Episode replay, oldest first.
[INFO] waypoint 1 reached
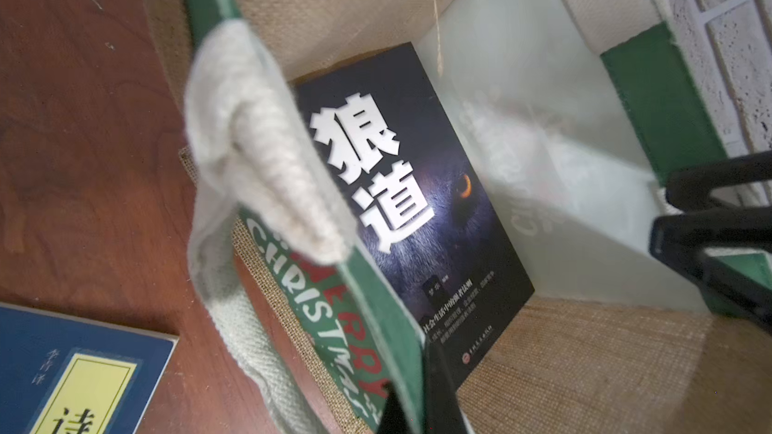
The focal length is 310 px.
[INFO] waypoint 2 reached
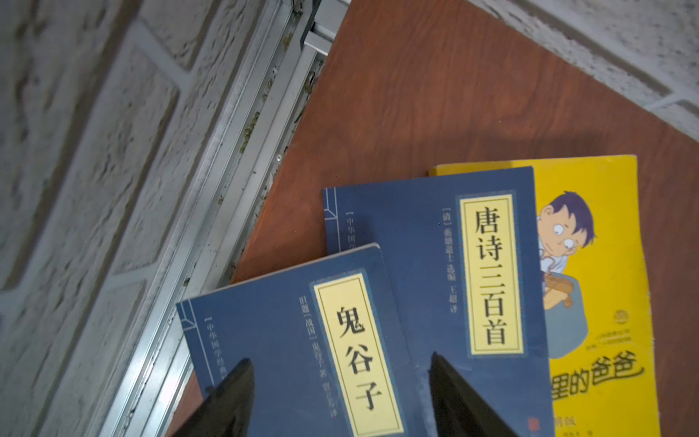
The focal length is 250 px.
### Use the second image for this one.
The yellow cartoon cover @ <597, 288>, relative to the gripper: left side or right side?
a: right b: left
a

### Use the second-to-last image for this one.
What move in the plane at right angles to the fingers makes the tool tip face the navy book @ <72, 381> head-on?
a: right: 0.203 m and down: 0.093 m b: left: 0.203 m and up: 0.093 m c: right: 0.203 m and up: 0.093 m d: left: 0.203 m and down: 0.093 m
d

